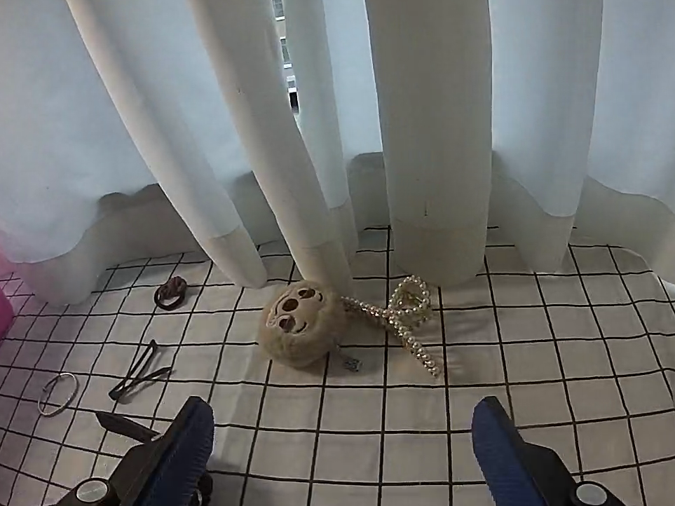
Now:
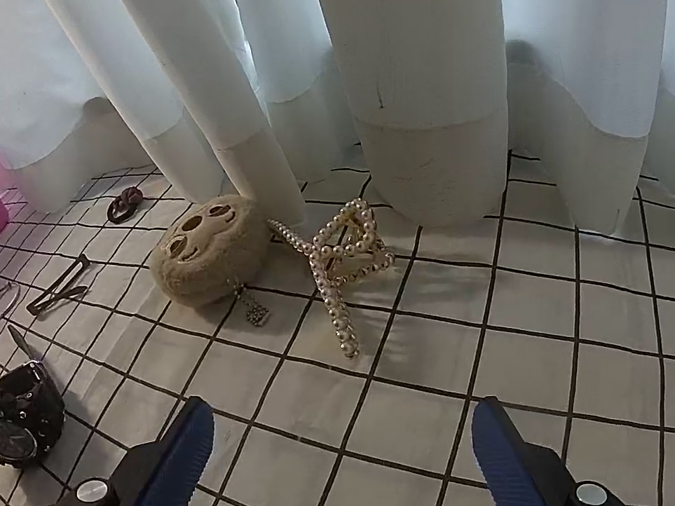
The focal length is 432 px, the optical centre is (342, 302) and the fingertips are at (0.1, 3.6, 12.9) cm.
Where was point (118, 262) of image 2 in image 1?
[193, 343]
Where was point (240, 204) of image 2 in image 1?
[321, 287]
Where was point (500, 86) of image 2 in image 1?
[490, 191]
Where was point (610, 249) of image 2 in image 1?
[558, 282]
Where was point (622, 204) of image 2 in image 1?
[560, 252]
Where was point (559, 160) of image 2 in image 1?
[517, 229]
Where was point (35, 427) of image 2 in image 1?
[195, 490]
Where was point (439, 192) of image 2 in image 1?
[454, 264]
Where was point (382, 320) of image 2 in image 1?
[439, 351]
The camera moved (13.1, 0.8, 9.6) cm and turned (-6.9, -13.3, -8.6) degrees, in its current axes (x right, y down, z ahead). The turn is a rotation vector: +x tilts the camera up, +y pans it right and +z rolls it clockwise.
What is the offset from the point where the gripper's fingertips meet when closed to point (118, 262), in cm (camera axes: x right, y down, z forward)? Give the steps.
Same point in image 1: (193, 343)
Lens distortion: too large to triangulate
Estimated depth ≈ 30.6 cm
Right of the camera ≈ -17.6 cm
Down from the camera ≈ -3.2 cm
Offset = (right, down, depth) - fingertips = (-17.6, -3.2, 30.6) - (0.1, 3.6, 12.9) = (-17.7, -6.8, 17.7) cm
Between the fingers? no
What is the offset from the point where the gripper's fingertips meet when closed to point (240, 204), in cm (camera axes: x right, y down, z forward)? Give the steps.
Same point in image 1: (321, 287)
Lens distortion: small
Without the rotation = (321, 287) rotated by (6.9, 13.3, 8.6) degrees = (429, 238)
Parallax in x = 429 - 240 = 189 px
Pixels from centre = 429 - 342 = 87 px
Depth = (focal length * move right - pixels from centre * move ahead) / parallax = (432 * 13.1 - 87 * 9.6) / 189 = (5659.2 - 835.2) / 189 = 4824 / 189 = 25.5 cm
Right of the camera ≈ -6.2 cm
Down from the camera ≈ -6.1 cm
Offset = (right, down, depth) - fingertips = (-6.2, -6.1, 25.5) - (0.1, 3.6, 12.9) = (-6.3, -9.7, 12.6) cm
Between the fingers? no
